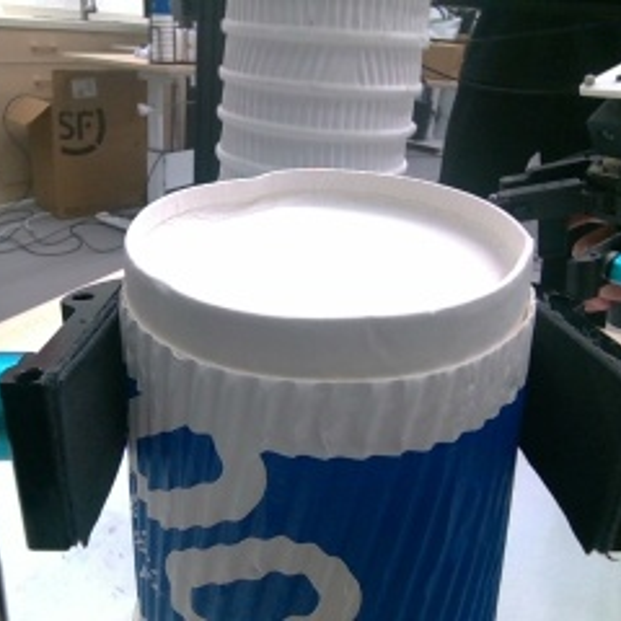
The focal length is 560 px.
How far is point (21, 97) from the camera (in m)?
2.580
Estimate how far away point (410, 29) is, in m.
0.190
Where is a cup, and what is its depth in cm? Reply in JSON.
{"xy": [324, 428], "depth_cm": 6.8}
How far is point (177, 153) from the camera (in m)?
2.317
